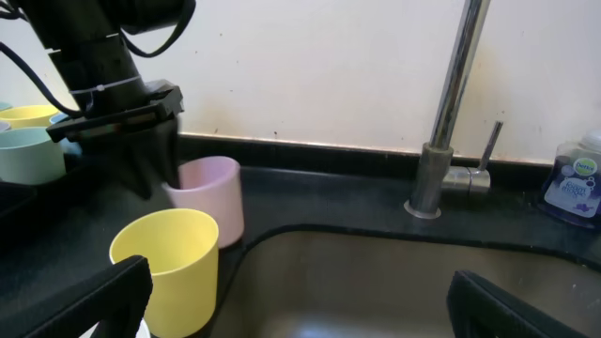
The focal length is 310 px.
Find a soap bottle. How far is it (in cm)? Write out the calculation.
Location: (571, 183)
Endpoints: (570, 142), (570, 222)
Apparent size = 222 - 142 = 80 px
Real size: about 11.1 cm
Distance from the camera = focal length * real size / apparent size = 310 * 11.1 / 80 = 43.0 cm
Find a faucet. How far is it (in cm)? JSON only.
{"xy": [454, 84], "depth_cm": 34.9}
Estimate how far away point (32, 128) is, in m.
0.408
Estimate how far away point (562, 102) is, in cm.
44.4
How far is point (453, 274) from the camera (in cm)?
37.9
